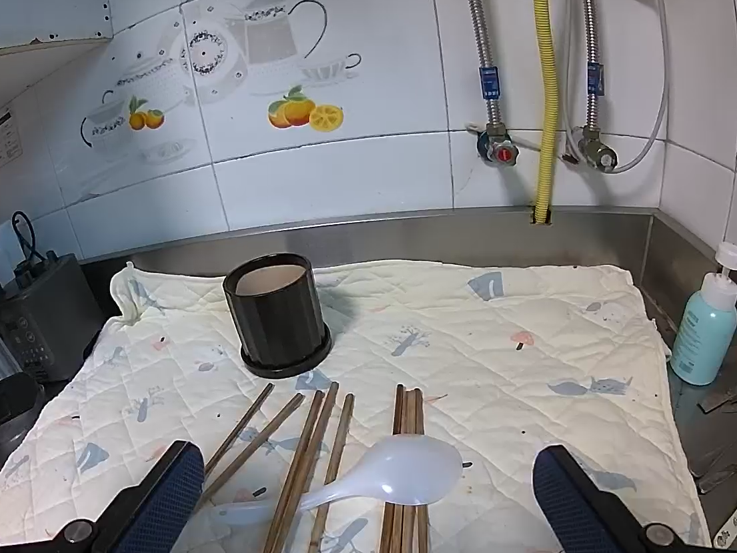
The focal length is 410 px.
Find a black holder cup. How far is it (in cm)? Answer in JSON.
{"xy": [275, 315], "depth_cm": 42.7}
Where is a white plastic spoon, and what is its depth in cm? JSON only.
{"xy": [383, 479], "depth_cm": 33.2}
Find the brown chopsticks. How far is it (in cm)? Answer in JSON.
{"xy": [335, 456], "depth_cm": 36.2}
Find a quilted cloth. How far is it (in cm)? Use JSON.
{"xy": [530, 332], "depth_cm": 46.5}
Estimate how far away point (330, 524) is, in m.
0.304
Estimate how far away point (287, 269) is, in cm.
48.9
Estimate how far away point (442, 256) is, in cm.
55.4
